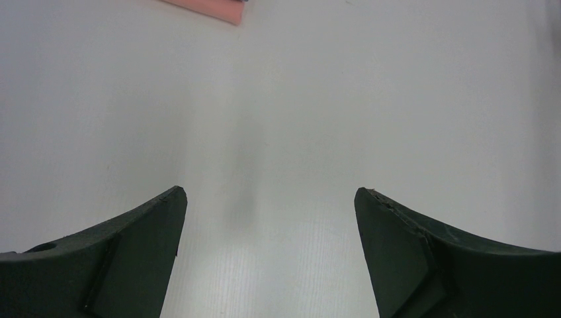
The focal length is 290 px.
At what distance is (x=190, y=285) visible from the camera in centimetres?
30.4

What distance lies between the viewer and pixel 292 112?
369 millimetres

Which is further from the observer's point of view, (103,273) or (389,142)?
(389,142)

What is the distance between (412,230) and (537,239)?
1.706ft

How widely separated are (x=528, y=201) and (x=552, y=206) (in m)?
0.052

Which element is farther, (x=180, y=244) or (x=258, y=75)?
(x=258, y=75)

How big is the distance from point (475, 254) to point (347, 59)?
38.3 cm

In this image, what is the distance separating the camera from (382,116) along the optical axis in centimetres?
40.4

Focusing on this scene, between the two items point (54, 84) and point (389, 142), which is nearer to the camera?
point (54, 84)

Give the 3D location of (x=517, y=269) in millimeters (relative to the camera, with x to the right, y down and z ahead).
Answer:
(43, 20, 51)

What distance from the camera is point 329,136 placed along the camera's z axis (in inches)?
14.85

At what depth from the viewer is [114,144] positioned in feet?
1.006

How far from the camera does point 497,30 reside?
501 millimetres

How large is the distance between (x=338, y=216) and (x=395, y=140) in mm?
141

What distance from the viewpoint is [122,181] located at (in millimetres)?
303

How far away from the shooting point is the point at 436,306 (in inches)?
3.03

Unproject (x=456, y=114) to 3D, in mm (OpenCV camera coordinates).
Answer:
(276, -71, 443)

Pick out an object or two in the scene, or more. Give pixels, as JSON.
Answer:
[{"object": "salmon pink t-shirt", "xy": [219, 8]}]
